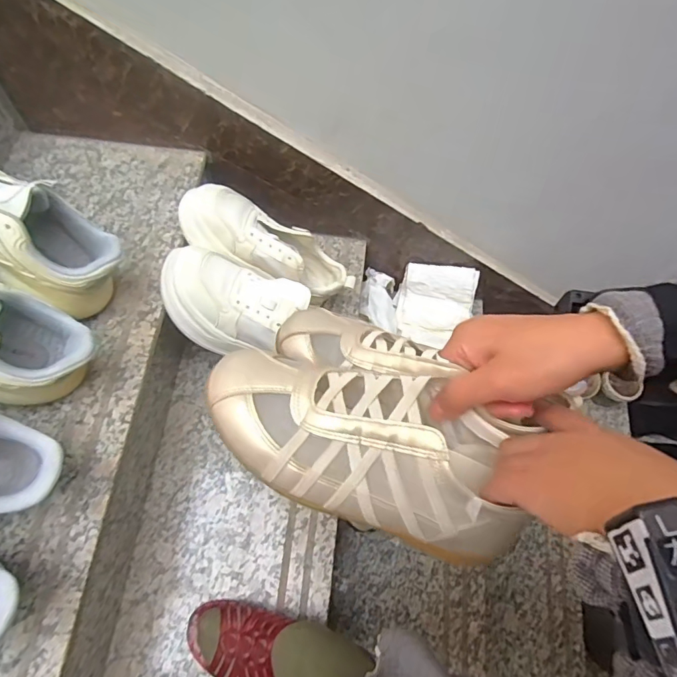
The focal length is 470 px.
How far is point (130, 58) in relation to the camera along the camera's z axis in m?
0.55

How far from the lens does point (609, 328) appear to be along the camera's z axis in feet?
0.97

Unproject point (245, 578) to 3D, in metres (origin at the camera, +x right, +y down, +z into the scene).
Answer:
(-0.122, 0.314, 0.622)

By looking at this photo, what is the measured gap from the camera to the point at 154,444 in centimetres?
65.0

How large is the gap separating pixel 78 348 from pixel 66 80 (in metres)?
0.37

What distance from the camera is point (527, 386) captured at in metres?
0.30

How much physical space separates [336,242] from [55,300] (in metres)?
0.45

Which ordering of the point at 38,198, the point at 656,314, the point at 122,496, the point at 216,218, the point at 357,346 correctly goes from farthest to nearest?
the point at 216,218 → the point at 122,496 → the point at 38,198 → the point at 357,346 → the point at 656,314

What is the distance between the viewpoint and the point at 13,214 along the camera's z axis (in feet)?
1.42

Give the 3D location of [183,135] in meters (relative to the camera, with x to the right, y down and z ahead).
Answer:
(-0.214, -0.280, 0.655)

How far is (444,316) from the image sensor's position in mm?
889

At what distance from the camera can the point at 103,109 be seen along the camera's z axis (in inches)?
24.73

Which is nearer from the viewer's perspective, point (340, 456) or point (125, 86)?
point (340, 456)

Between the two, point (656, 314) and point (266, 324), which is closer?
point (656, 314)

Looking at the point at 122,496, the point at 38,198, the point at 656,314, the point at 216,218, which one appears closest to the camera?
the point at 656,314

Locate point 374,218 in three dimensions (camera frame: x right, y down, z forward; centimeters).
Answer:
(5.9, -19.4, 76.9)

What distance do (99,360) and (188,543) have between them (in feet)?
0.89

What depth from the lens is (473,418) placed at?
340 millimetres

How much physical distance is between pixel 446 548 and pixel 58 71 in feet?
2.23

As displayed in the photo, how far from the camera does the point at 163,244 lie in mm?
617

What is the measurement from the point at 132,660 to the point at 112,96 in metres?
0.71

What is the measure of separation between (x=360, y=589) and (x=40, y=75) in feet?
2.83

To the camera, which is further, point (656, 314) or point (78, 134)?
point (78, 134)
